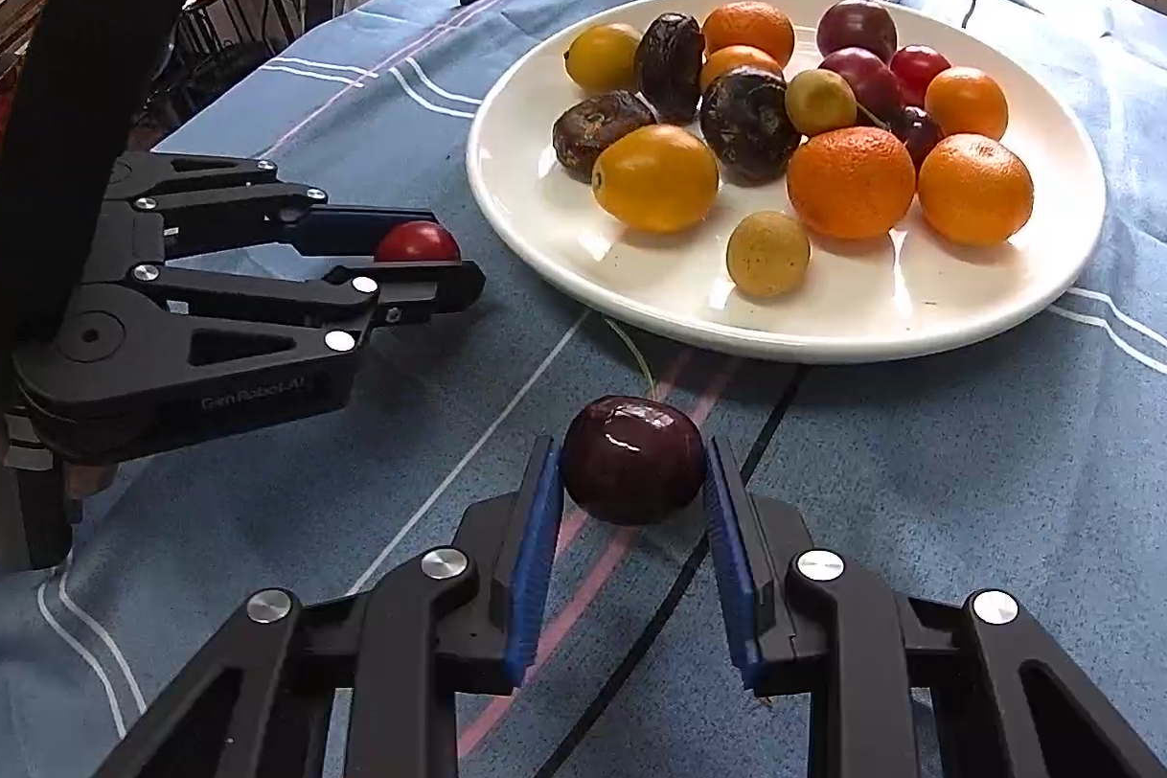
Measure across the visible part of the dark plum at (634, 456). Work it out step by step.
Real size ≈ 2.8 cm
Endpoints: (617, 525), (650, 399)
Apparent size = √((650 - 617)² + (525 - 399)²) = 130 px
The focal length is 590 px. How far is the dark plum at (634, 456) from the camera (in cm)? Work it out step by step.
Depth = focal length · real size / apparent size = 590 · 2.8 / 130 = 12.7 cm
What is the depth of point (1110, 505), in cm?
12.3
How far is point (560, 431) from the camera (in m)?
0.17
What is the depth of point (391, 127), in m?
0.30
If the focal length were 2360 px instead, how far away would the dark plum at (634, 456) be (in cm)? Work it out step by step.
Depth = focal length · real size / apparent size = 2360 · 2.8 / 130 = 50.8 cm
